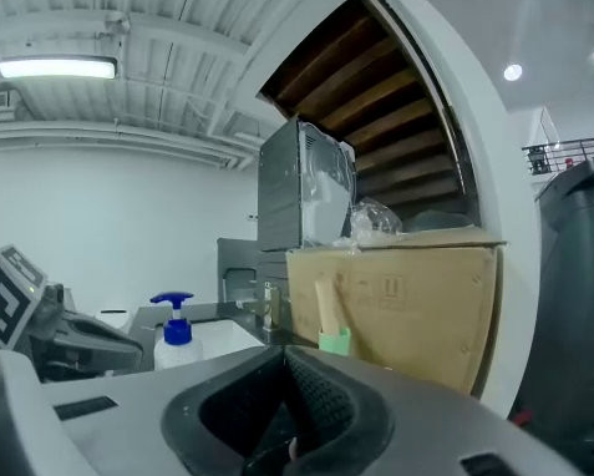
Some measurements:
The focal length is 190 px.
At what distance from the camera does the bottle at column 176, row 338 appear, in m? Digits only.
0.156

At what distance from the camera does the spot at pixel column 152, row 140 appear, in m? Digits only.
1.891

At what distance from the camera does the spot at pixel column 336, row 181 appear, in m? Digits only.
1.207

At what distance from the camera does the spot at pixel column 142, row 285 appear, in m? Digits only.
1.827

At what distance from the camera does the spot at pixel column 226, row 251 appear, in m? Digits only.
2.461

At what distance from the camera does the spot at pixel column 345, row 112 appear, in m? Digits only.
1.610

